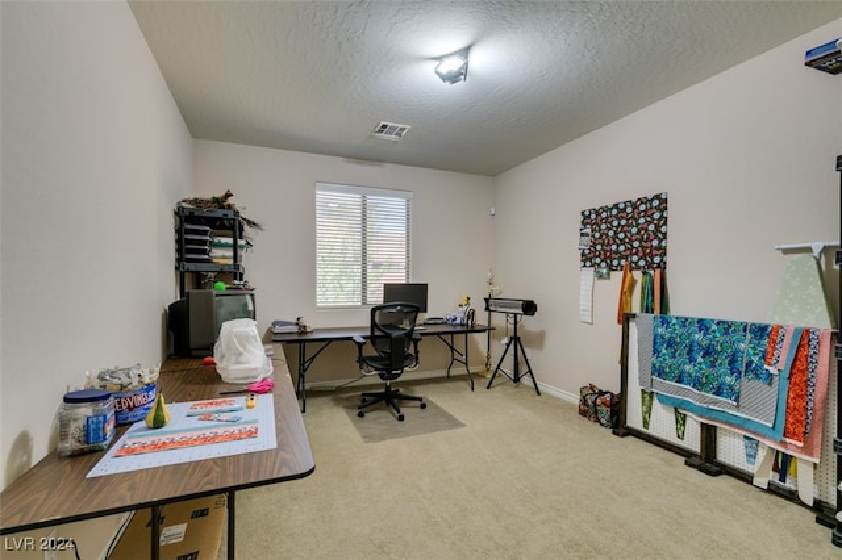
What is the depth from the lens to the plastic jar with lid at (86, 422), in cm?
107.7
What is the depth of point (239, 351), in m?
1.85
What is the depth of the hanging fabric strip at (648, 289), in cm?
298.6
